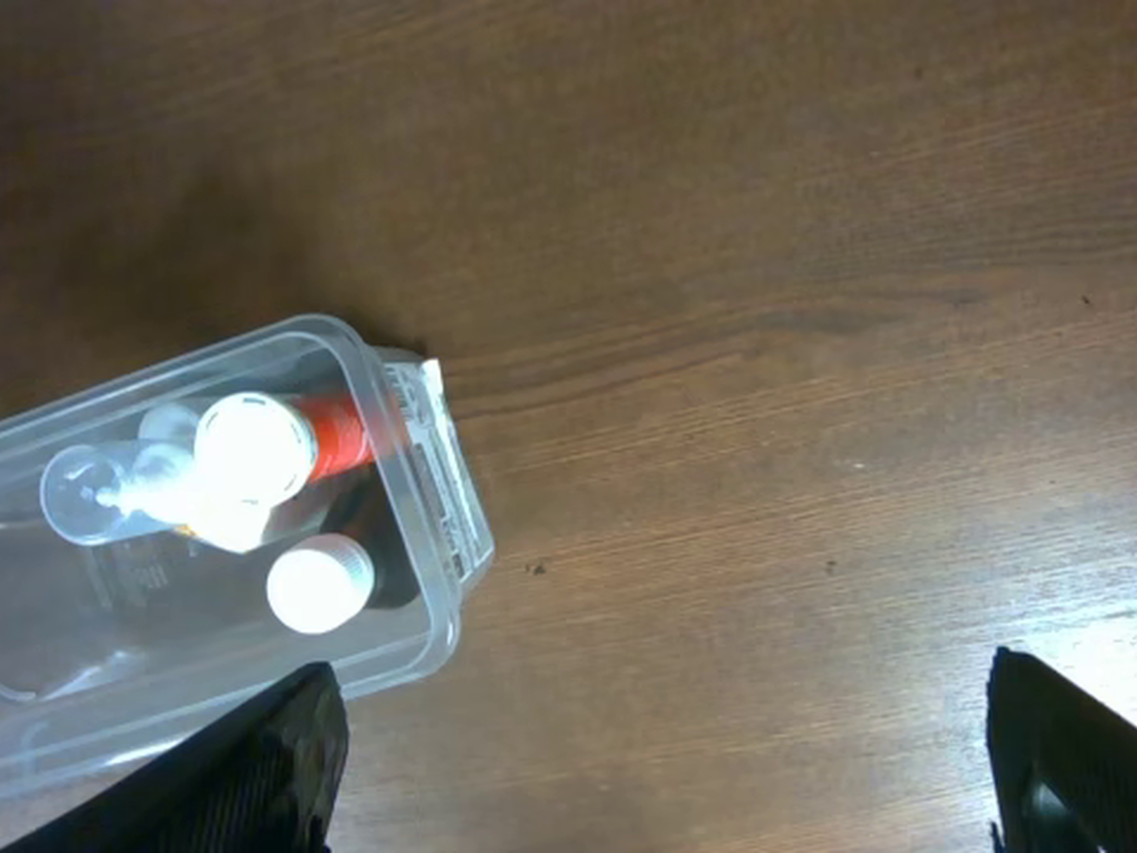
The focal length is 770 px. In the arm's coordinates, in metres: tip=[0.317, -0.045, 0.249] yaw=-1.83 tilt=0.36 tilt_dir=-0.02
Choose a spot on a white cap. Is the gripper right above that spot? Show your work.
White cap: at (323, 569)
Going straight down, the gripper lands at: (687, 455)
Gap right in the image ≈ -0.116 m
Gap up in the image ≈ -0.027 m
Image right, in the arm's axes = (cos(yaw), sin(yaw)) = (cos(-1.83), sin(-1.83)) = (-0.256, -0.967)
Image up, in the arm's axes = (-sin(yaw), cos(yaw)) = (0.967, -0.256)
Move = gap right * image right + gap up * image up = -0.116 * (-0.256, -0.967) + (-0.027) * (0.967, -0.256) = (0.004, 0.119) m
Goal = tip + move = (0.317, -0.045) + (0.004, 0.119) = (0.321, 0.074) m
Length of the move = sqrt(0.004^2 + 0.119^2) = 0.119 m
Lined up (within 0.02 m)? 0.119 >= 0.02, so no
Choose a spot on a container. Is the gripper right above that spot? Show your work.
Container: at (69, 650)
Going straight down, the gripper lands at: (687, 455)
Gap right in the image ≈ -0.317 m
Gap up in the image ≈ -0.108 m
Image right, in the arm's axes = (cos(yaw), sin(yaw)) = (cos(-1.83), sin(-1.83)) = (-0.256, -0.967)
Image up, in the arm's axes = (-sin(yaw), cos(yaw)) = (0.967, -0.256)
Move = gap right * image right + gap up * image up = -0.317 * (-0.256, -0.967) + (-0.108) * (0.967, -0.256) = (-0.023, 0.334) m
Goal = tip + move = (0.317, -0.045) + (-0.023, 0.334) = (0.294, 0.289) m
Length of the move = sqrt((-0.023)^2 + 0.334^2) = 0.335 m
Lined up (within 0.02 m)? 0.335 >= 0.02, so no
